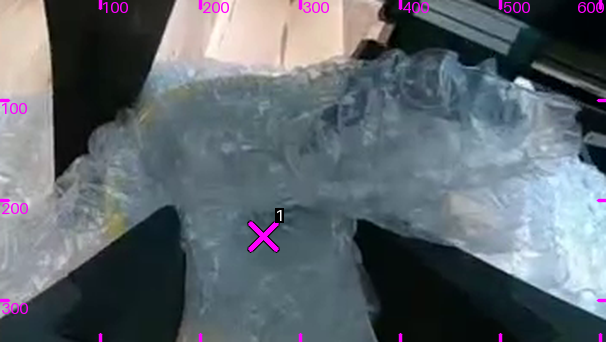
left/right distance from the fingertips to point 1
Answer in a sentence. Seen from the wrist camera, point 1 is offset from the fingertips by 0.3 cm to the left.
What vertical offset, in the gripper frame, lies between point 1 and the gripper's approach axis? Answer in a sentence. For the arm to point straight at point 1, its up/down shift in the gripper's own frame is 0.4 cm up.
